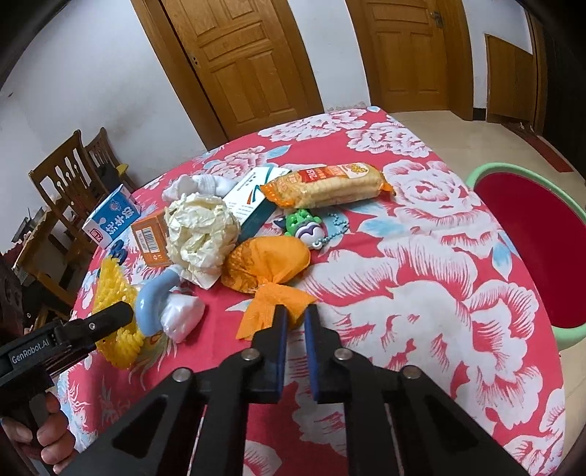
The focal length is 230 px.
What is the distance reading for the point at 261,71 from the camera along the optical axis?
130.4cm

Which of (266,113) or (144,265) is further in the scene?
(266,113)

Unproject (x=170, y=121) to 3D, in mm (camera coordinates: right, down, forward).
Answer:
(-987, -1071, 1377)

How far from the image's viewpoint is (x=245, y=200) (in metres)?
0.20

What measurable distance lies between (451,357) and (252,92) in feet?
6.49

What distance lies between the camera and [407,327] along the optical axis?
0.11m

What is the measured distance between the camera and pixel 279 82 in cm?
137.4

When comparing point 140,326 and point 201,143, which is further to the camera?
point 201,143

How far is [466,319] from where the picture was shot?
9.7 cm

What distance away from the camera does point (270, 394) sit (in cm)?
6.5

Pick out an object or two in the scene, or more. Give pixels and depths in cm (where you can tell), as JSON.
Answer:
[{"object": "crumpled paper", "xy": [199, 229], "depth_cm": 13.2}, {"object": "red basin", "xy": [527, 234]}, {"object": "table", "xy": [421, 278], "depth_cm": 12.3}, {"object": "orange wrapper", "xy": [270, 304]}]

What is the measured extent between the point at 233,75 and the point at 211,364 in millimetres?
1969

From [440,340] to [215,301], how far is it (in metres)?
0.15

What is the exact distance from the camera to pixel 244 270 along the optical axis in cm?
14.4

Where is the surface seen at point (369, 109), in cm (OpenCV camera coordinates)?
(13.1, -25.0, 31.3)

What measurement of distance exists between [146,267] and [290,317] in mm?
194

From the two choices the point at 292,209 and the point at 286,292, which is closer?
the point at 286,292

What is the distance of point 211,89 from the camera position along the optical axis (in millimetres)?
1418
